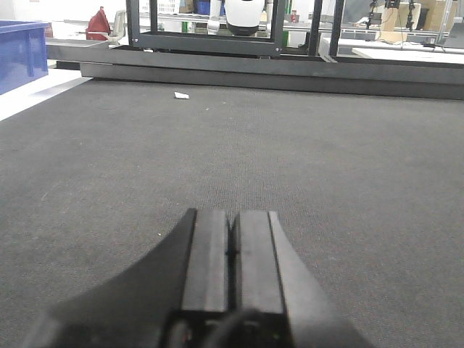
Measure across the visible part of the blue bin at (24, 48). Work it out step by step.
True span ~ 15.0 cm
Edge pixels: (24, 22), (24, 84)
Span in pixels = 84 - 22 = 62 px
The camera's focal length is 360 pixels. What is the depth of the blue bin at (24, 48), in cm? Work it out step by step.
Distance from the camera = focal length * true span / span in pixels = 360 * 15.0 / 62 = 87.1 cm
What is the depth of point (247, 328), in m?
0.072
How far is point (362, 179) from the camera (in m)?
0.489
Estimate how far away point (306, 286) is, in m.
0.081
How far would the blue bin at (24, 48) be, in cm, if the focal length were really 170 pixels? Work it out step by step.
Distance from the camera = focal length * true span / span in pixels = 170 * 15.0 / 62 = 41.1 cm
